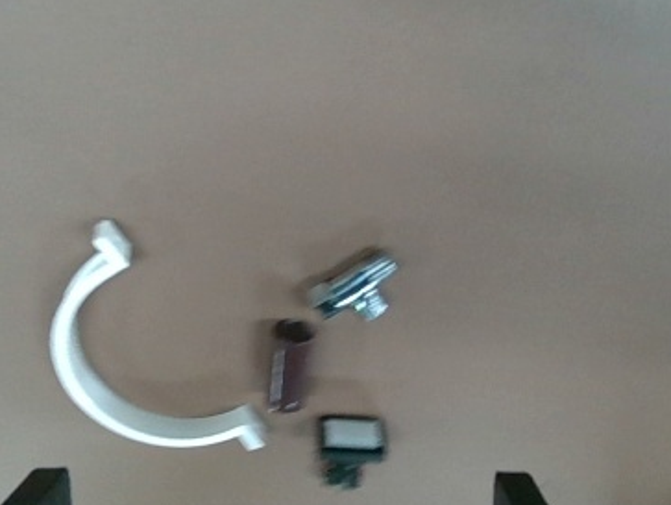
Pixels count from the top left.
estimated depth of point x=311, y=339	49 cm
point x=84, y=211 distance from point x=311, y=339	17 cm
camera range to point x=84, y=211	46 cm
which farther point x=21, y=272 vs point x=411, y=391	point x=411, y=391
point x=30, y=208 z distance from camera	45 cm
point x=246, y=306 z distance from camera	50 cm
